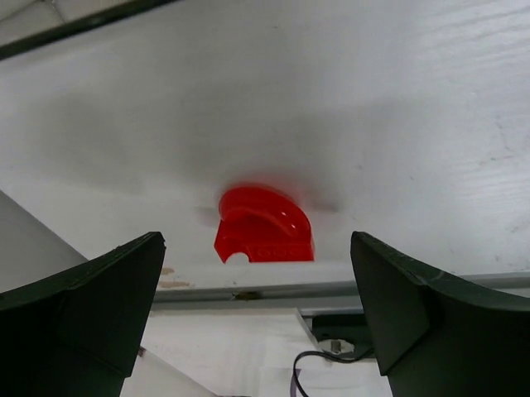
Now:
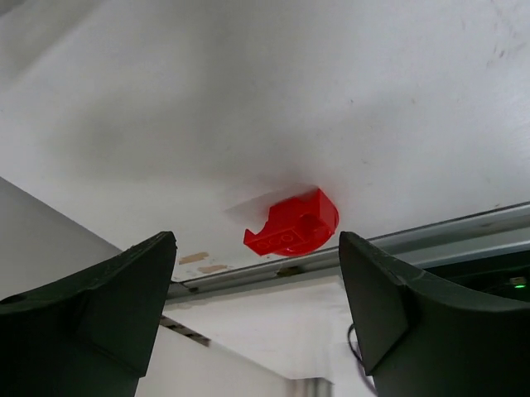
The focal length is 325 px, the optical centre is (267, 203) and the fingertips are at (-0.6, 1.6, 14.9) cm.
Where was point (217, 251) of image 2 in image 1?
[185, 269]
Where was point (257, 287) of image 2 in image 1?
[213, 307]
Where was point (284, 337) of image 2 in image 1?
[224, 356]
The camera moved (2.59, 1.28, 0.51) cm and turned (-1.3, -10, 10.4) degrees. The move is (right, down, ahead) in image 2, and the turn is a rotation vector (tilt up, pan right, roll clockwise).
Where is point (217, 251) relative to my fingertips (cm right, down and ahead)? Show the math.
Match in image 1: (185, 269)
Lens distortion: small
With the camera's turn undone = (185, 269) rotated by (1.3, 10, -10.4) degrees = (255, 268)
Shift in x = 255 - 217 = 38 px
Pixels from centre = 255 - 267 = -12 px
Depth = (focal length · move right - pixels from centre · move ahead) / shift = (325 · 2.59 - (-12) · 0.51) / 38 = (841.75 - (-6.12)) / 38 = 847.87 / 38 = 22.3 cm
Right of the camera = (x - centre x) · depth / focal length = (217 - 267) · 22.3 / 325 = -3.4 cm
Down from the camera = (y - centre y) · depth / focal length = (251 - 203) · 22.3 / 325 = 3.3 cm
From the fingertips = (right, down, depth) - fingertips = (-3.4, 3.3, 22.3) - (-0.6, 1.6, 14.9) = (-2.8, 1.7, 7.4) cm
If I closed now, would that point be between the fingertips? no
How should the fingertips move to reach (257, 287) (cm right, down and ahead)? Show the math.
Match in image 1: (213, 307)
Lens distortion: small
With the camera's turn undone = (213, 307) rotated by (1.3, 10, -10.4) degrees = (289, 301)
Shift in x = 289 - 257 = 32 px
Pixels from centre = 289 - 267 = 22 px
Depth = (focal length · move right - pixels from centre · move ahead) / shift = (325 · 2.59 - 22 · 0.51) / 32 = (841.75 - 11.22) / 32 = 830.53 / 32 = 26.0 cm
Right of the camera = (x - centre x) · depth / focal length = (257 - 267) · 26.0 / 325 = -0.8 cm
Down from the camera = (y - centre y) · depth / focal length = (287 - 203) · 26.0 / 325 = 6.7 cm
From the fingertips = (right, down, depth) - fingertips = (-0.8, 6.7, 26.0) - (-0.6, 1.6, 14.9) = (-0.2, 5.1, 11.1) cm
If I closed now, would that point be between the fingertips? no
